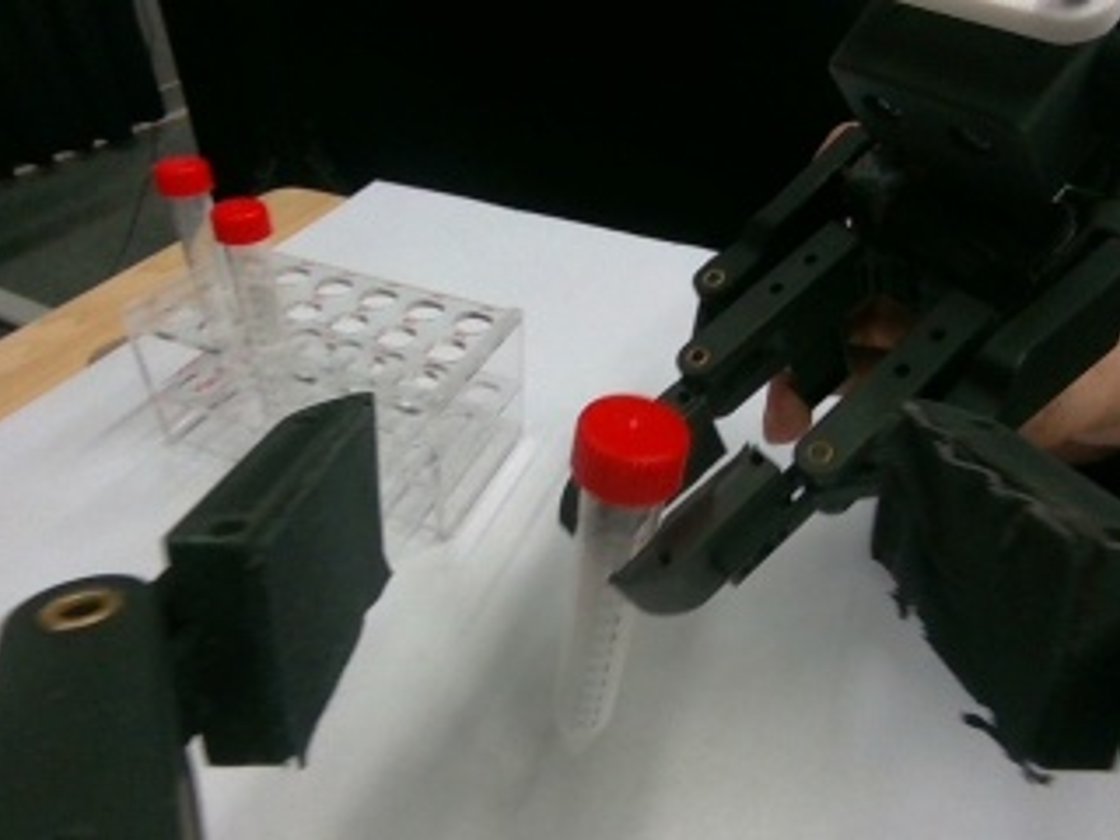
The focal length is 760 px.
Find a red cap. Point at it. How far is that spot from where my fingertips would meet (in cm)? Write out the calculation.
Where the fingertips would meet: at (625, 471), depth ≈ 11.4 cm
Red cap: at (628, 453), depth ≈ 13.9 cm
Forward = object depth - fingertip depth = 13.9 - 11.4 = 2.5 cm
Right of the fingertips ≈ 0.3 cm
Down from the fingertips ≈ -0.2 cm
Straight-line distance = √(forward² + right² + down²) = √(2.5² + 0.3² + (-0.2)²) = 2.5 cm
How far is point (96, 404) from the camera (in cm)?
38.9
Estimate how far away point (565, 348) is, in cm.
44.3
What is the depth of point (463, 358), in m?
0.309
